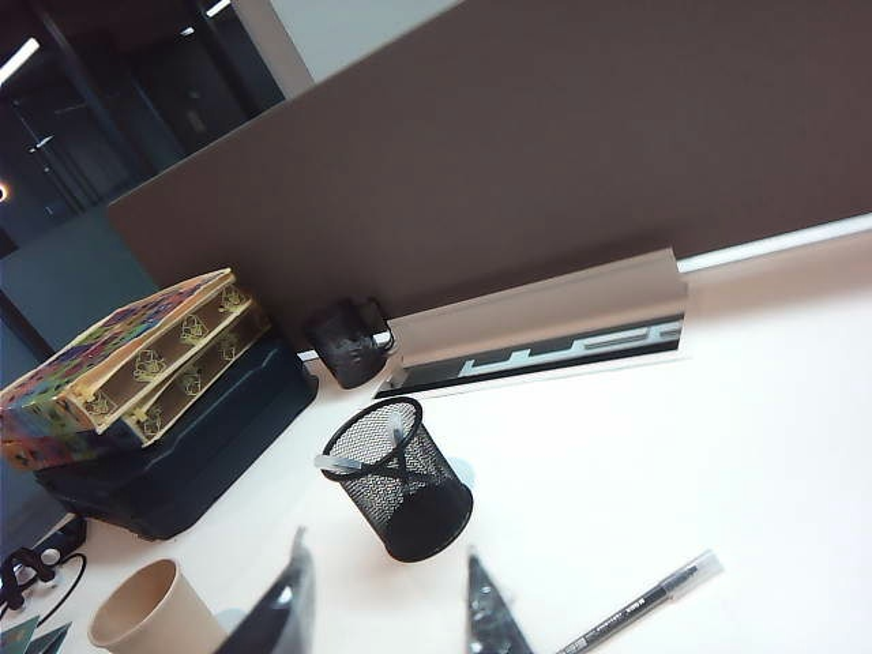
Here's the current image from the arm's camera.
(1) If some code reports x(the beige paper cup located at (x=158, y=627)) < x(the dark mug located at (x=337, y=330)) for this photo, which way across the image, right or left, does its x-axis run?
A: right
B: left
Solution: A
(2) If the picture were rotated 270 degrees clockwise, would the beige paper cup located at (x=158, y=627) appear below or above the dark mug located at (x=337, y=330)?
A: below
B: above
Solution: A
(3) Rebuilding this photo as paper cutout layers, should the dark mug located at (x=337, y=330) be placed in front of the beige paper cup located at (x=158, y=627)?
A: yes
B: no
Solution: B
(4) Does a band rising from the image's bottom edge touch the beige paper cup located at (x=158, y=627) before it touches the dark mug located at (x=337, y=330)?
A: no
B: yes
Solution: B
